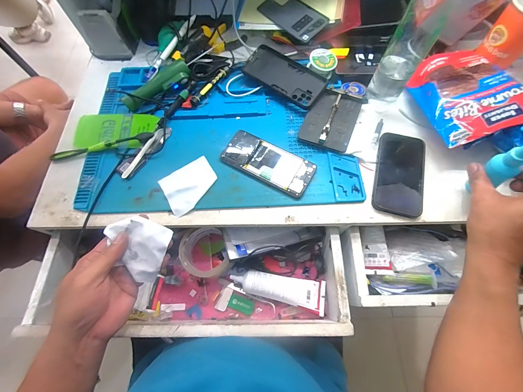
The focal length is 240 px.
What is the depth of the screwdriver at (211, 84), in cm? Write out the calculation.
Opposite edges: (191, 104), (231, 64)
Actual size across the line of sight: about 11.2 cm
Size in pixels = sqrt((231 - 191)^2 + (104 - 64)^2) = 57 px
Depth = focal length * actual size / size in pixels = 240 * 11.2 / 57 = 47.2 cm
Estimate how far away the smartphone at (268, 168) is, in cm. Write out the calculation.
Opposite edges: (229, 142), (309, 183)
Actual size across the line of sight: about 15.5 cm
Size in pixels = sqrt((309 - 229)^2 + (183 - 142)^2) = 90 px
Depth = focal length * actual size / size in pixels = 240 * 15.5 / 90 = 41.3 cm
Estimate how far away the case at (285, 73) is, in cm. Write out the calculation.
Opposite edges: (251, 55), (318, 96)
Actual size across the line of sight: about 15.5 cm
Size in pixels = sqrt((318 - 251)^2 + (96 - 55)^2) = 79 px
Depth = focal length * actual size / size in pixels = 240 * 15.5 / 79 = 47.1 cm
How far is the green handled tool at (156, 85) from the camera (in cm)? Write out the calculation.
Opposite edges: (124, 105), (187, 65)
Actual size across the line of sight: about 14.2 cm
Size in pixels = sqrt((187 - 124)^2 + (105 - 65)^2) = 75 px
Depth = focal length * actual size / size in pixels = 240 * 14.2 / 75 = 45.4 cm
